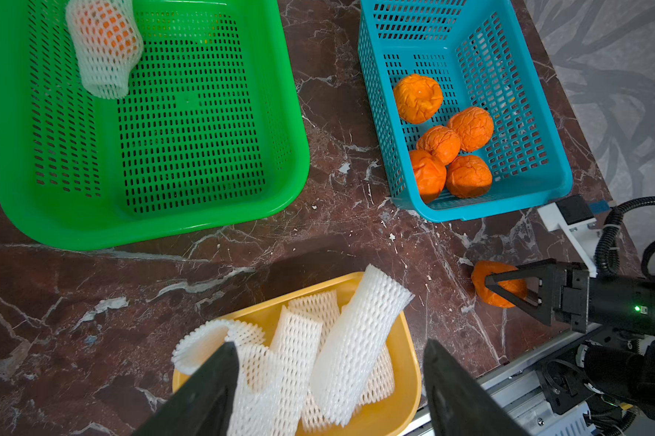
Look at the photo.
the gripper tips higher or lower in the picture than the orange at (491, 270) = lower
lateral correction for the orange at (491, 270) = right
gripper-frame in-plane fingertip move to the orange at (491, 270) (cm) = 24 right, then 15 down
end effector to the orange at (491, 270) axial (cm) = 23
